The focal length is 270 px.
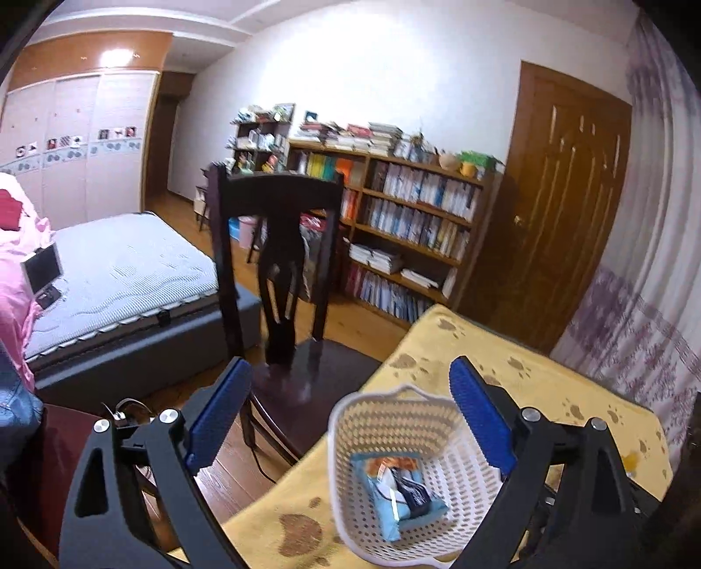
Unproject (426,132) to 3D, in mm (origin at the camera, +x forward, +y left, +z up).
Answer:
(1631, -554, 1091)

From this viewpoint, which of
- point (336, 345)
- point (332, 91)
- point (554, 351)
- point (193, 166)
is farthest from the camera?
point (193, 166)

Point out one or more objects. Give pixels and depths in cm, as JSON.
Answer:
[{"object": "basket", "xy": [394, 412], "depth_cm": 24.8}, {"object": "table", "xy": [548, 372], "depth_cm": 43.7}]

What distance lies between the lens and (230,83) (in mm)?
2781

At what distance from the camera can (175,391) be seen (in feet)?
3.165

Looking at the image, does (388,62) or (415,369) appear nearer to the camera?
(415,369)

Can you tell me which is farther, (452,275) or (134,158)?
(134,158)

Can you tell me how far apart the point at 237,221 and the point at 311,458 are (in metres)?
2.925

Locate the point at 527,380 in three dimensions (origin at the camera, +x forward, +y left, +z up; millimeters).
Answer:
(408, -341, -179)

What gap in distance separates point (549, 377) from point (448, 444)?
353 mm

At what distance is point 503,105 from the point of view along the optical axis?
49.68 inches

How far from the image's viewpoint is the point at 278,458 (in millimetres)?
850

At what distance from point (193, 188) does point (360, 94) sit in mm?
3356

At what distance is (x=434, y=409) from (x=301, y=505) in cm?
16.7

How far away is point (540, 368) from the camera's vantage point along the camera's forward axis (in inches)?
17.62

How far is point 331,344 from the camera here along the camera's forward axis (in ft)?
3.011

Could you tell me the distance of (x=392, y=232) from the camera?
1.833m

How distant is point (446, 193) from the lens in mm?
1539
